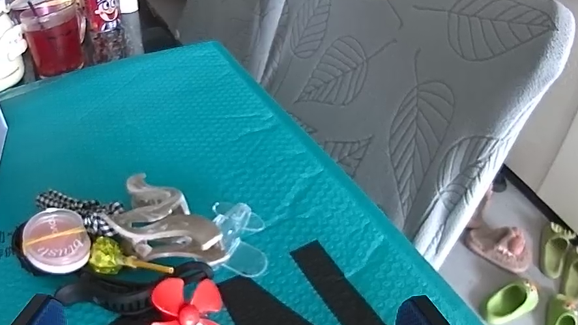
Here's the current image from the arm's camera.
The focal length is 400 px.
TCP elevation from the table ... 13 cm
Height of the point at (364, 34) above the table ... 4 cm
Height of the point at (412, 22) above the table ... 8 cm
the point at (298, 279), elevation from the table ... 0 cm
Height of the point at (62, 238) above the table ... 3 cm
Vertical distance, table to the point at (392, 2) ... 9 cm
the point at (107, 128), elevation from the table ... 0 cm
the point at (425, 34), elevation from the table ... 7 cm
